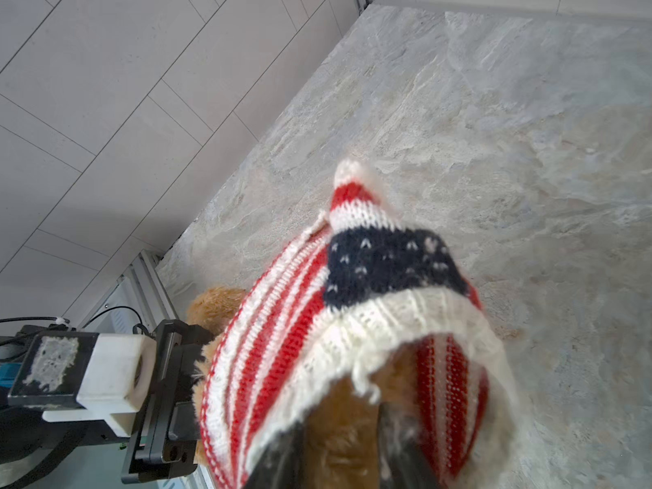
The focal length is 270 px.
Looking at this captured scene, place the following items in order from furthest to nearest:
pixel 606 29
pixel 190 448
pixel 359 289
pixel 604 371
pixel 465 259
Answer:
1. pixel 606 29
2. pixel 465 259
3. pixel 604 371
4. pixel 190 448
5. pixel 359 289

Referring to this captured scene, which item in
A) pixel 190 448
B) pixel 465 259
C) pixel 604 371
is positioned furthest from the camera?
pixel 465 259

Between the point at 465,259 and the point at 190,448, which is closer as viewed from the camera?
the point at 190,448

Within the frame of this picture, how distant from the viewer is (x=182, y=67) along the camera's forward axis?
1.760ft

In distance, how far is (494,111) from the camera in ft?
1.265

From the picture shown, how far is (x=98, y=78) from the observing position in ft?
1.574

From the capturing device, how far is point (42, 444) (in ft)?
0.607

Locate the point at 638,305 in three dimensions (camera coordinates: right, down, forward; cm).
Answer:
(28.7, 5.2, 23.9)

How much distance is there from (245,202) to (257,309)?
46.7 cm

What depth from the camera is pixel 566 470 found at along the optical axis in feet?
0.710

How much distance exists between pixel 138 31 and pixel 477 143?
0.558m

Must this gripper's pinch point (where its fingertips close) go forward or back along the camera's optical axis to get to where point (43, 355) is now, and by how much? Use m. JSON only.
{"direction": "forward", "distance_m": 0.039}

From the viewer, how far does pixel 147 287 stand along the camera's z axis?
1.885 feet

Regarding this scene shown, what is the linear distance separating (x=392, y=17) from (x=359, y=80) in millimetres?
153

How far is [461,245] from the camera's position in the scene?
0.331 metres

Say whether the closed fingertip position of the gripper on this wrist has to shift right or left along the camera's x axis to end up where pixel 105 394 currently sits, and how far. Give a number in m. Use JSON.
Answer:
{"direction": "left", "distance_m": 0.105}

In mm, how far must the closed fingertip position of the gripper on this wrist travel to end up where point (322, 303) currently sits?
41

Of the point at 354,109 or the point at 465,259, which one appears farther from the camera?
the point at 354,109

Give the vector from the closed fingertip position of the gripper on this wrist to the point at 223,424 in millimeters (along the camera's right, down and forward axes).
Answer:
(-42, 8, 13)

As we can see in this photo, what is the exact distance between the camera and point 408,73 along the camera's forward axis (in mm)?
490

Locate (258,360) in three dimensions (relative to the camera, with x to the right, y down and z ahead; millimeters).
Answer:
(-23, 38, 94)

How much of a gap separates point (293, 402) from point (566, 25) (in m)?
0.568

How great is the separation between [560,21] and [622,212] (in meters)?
0.291

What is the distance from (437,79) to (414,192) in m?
0.199

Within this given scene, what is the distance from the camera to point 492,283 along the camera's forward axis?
0.300m

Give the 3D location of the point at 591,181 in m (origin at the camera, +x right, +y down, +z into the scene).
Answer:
(0.293, -0.065, 0.298)
